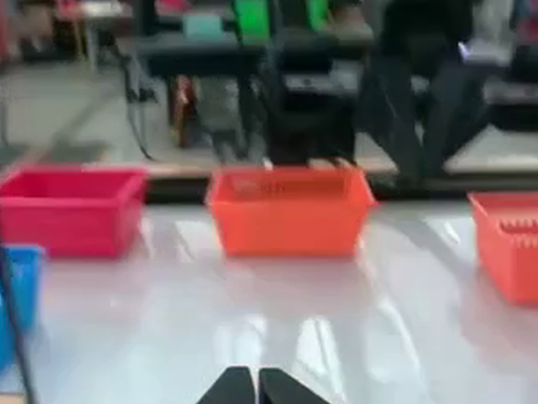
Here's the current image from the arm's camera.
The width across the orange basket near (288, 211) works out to 5 in.
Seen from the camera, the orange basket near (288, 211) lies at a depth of 21 in.
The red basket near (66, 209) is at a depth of 22 in.
